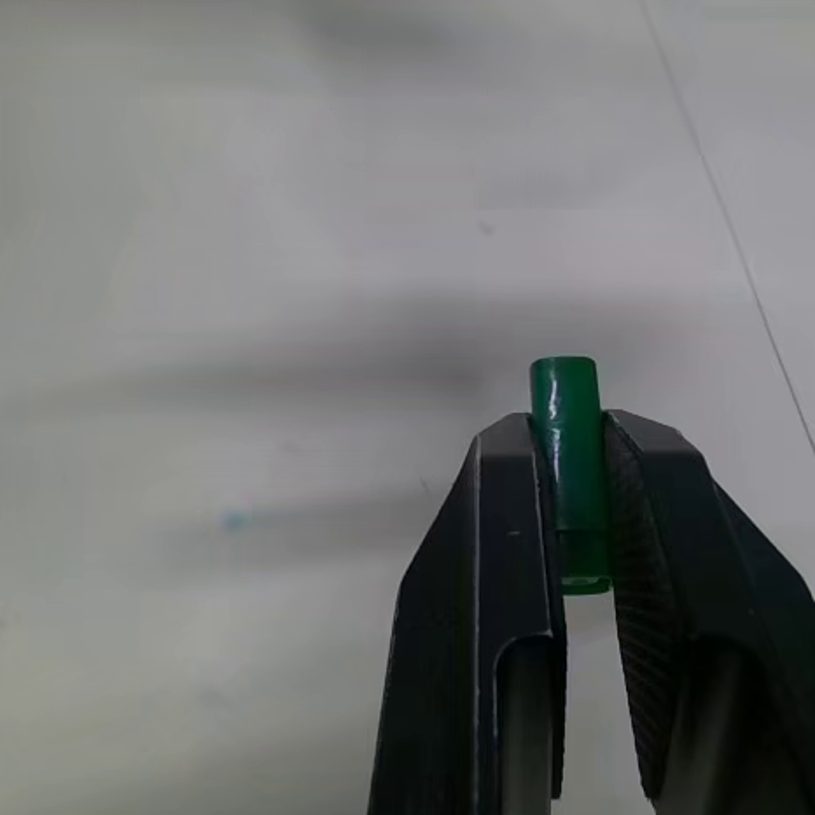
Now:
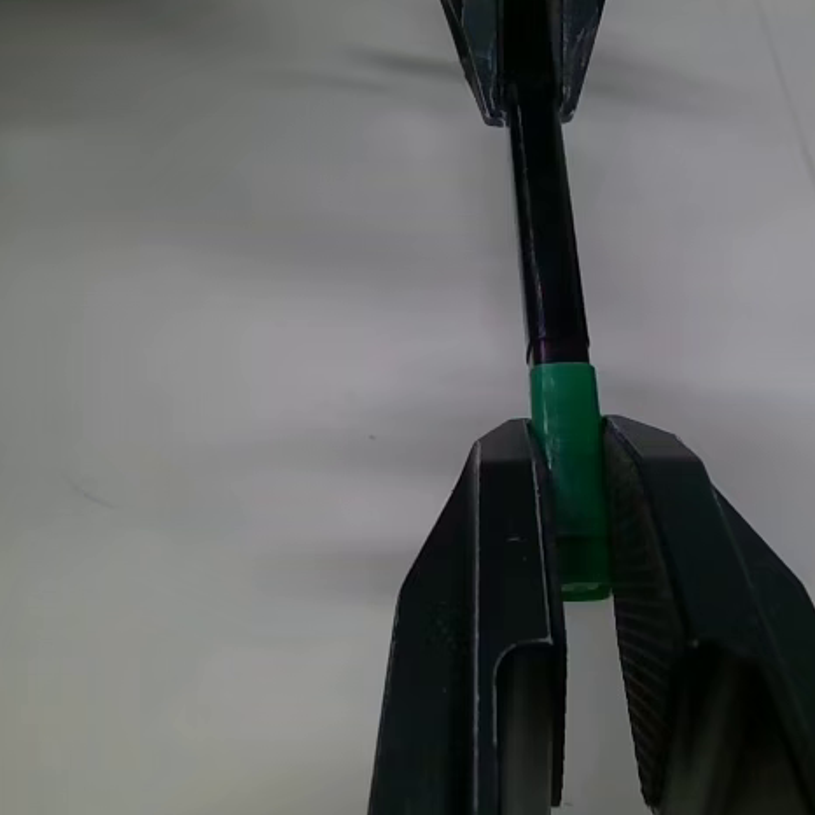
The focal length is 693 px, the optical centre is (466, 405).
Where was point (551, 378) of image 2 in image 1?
moved
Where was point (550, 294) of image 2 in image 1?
moved
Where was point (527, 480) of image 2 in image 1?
on the gripper
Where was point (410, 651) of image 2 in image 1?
on the gripper
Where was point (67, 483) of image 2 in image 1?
out of view
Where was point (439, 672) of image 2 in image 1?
on the gripper
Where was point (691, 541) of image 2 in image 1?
on the gripper
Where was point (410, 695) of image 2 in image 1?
on the gripper
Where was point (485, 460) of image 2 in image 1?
on the gripper
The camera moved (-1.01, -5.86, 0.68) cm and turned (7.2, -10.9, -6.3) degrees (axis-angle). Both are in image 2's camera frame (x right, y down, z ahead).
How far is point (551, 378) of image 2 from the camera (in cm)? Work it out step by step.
In image 1: it moved, so can't triangulate
Depth: about 9.9 cm
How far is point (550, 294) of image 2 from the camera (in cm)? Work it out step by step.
In image 1: it moved, so can't triangulate
Depth: about 10.7 cm
